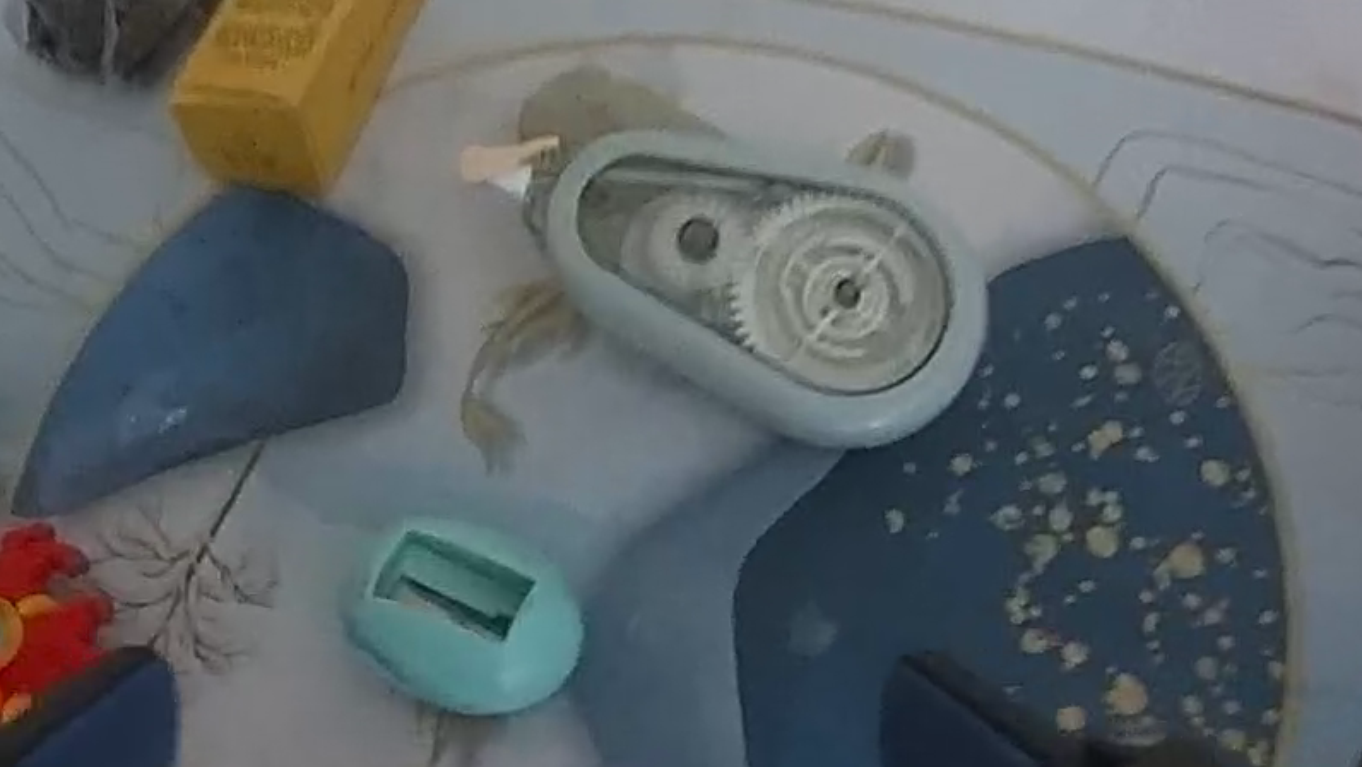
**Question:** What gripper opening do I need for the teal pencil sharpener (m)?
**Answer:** Approx. 0.038 m

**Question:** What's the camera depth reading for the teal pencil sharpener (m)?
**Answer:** Approx. 0.206 m

